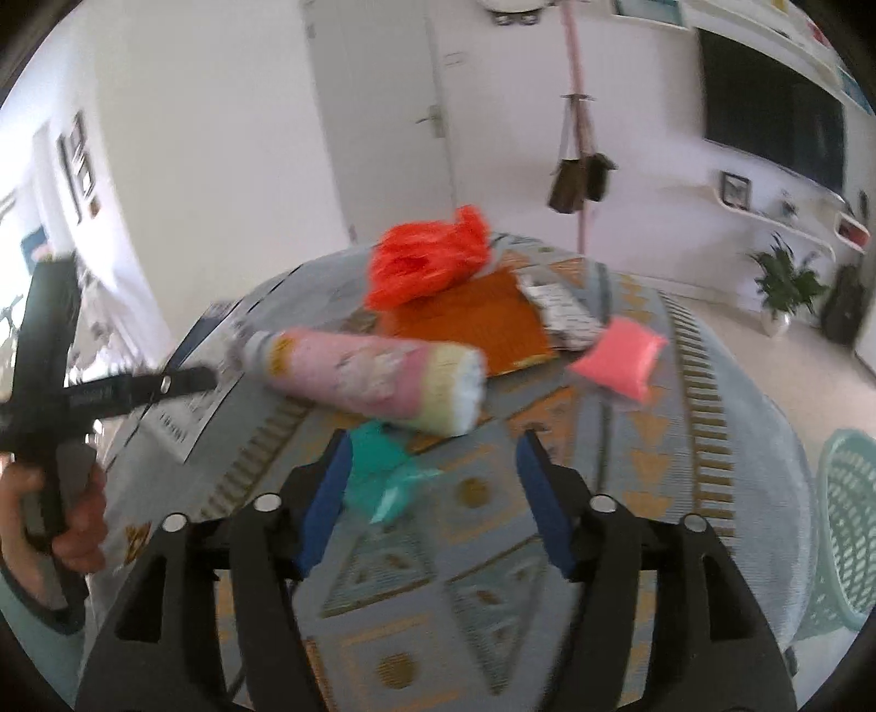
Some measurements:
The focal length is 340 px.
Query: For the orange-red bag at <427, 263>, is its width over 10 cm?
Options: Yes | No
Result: No
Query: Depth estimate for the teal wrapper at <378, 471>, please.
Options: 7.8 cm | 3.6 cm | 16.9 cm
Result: 16.9 cm
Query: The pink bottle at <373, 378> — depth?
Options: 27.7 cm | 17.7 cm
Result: 17.7 cm
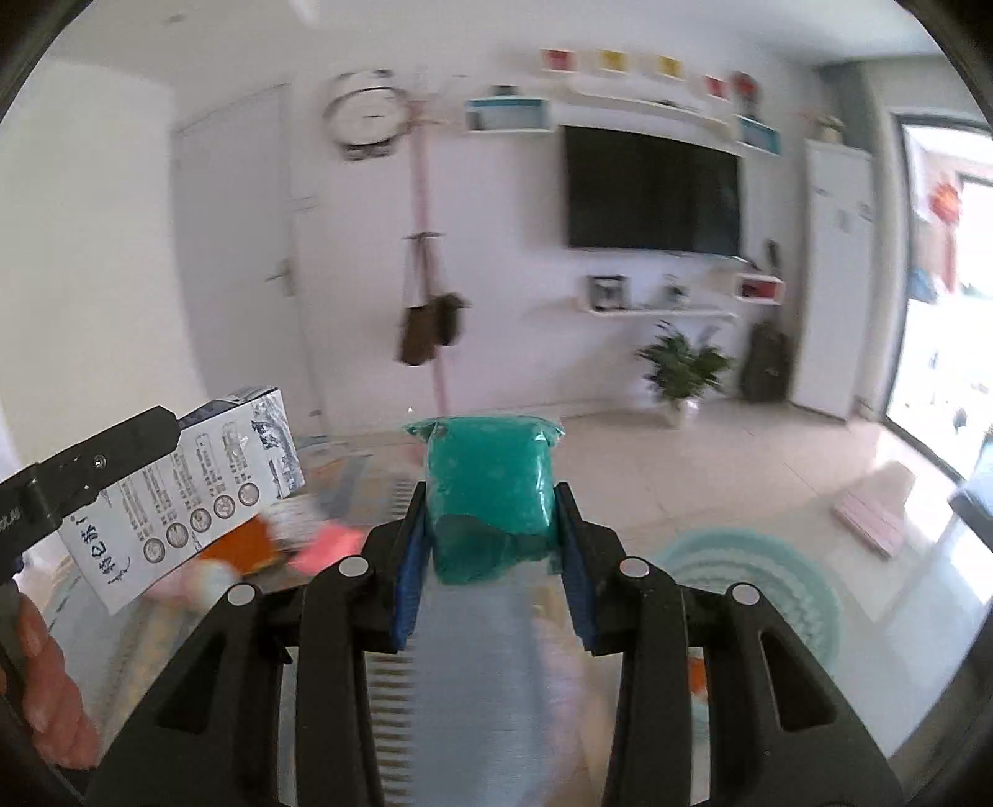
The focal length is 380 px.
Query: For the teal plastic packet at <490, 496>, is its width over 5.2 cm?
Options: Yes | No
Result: No
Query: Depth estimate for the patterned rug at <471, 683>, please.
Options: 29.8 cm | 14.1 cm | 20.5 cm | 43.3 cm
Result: 20.5 cm
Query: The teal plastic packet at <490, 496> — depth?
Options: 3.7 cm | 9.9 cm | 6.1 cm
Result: 9.9 cm
